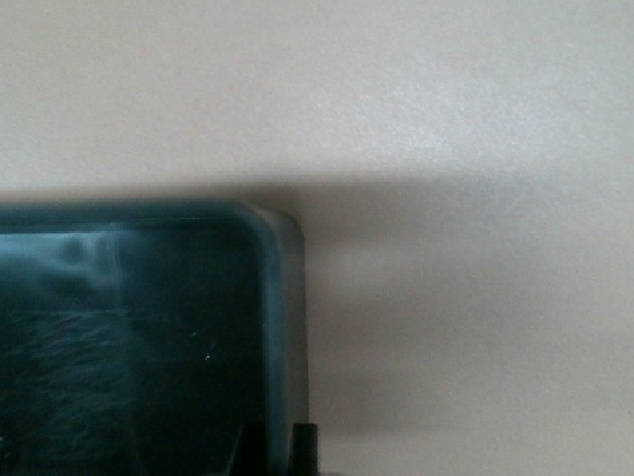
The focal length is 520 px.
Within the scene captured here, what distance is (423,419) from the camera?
21.2 cm

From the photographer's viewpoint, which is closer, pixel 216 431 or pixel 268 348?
pixel 268 348

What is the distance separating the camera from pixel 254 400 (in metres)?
0.20

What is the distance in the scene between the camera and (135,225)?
0.18 metres

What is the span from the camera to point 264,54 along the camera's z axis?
200 mm

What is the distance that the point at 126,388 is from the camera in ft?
0.67

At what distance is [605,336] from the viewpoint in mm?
199

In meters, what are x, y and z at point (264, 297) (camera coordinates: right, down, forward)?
(-0.013, 0.015, 0.131)

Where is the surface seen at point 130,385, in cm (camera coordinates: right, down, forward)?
(-7.5, 5.9, 20.4)

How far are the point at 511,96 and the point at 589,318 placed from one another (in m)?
0.09

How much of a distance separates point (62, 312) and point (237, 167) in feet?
0.29

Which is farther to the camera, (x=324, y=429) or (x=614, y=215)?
(x=324, y=429)

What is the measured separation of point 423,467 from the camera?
215 mm

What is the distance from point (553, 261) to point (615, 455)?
0.278 ft

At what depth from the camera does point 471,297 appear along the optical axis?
0.20m

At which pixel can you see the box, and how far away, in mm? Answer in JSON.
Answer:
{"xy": [70, 356], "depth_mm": 203}

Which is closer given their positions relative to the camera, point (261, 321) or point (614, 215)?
point (261, 321)

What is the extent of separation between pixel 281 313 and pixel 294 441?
0.04 metres
